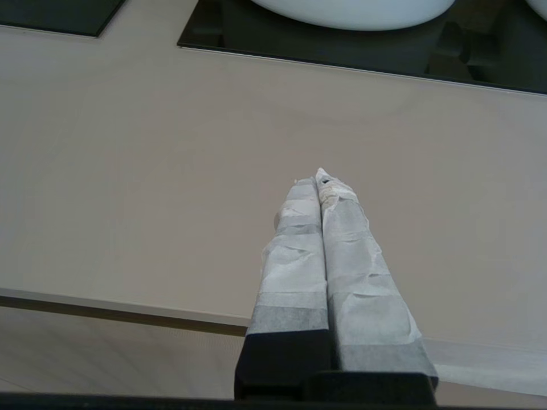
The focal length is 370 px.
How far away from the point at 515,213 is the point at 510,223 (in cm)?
1.2

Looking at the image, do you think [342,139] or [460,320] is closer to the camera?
[460,320]

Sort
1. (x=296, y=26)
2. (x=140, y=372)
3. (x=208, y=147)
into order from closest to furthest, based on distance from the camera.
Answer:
(x=140, y=372) < (x=208, y=147) < (x=296, y=26)

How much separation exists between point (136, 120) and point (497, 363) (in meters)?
0.323

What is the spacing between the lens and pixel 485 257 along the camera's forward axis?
10.08 inches

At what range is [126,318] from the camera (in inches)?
9.14

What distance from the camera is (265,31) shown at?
389mm

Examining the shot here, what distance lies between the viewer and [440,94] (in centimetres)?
34.8

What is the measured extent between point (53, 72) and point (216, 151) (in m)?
0.184

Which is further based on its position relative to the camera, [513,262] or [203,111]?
[203,111]

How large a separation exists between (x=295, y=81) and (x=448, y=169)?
0.161 metres

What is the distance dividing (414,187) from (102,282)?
0.777 feet

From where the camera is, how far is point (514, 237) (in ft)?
0.870

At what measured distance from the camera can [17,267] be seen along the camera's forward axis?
0.806 feet

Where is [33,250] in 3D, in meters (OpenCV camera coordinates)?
(-0.161, 0.031, 0.252)

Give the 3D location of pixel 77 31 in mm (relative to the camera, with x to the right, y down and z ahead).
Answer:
(-199, -177, 380)

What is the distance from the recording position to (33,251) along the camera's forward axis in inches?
9.94

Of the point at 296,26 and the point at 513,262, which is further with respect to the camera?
the point at 296,26

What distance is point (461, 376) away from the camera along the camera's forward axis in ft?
0.702

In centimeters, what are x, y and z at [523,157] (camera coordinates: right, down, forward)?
(21.8, -4.1, 30.8)

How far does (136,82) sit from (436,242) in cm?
29.5

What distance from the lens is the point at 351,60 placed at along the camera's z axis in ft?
1.210

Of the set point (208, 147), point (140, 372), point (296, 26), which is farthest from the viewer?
point (296, 26)
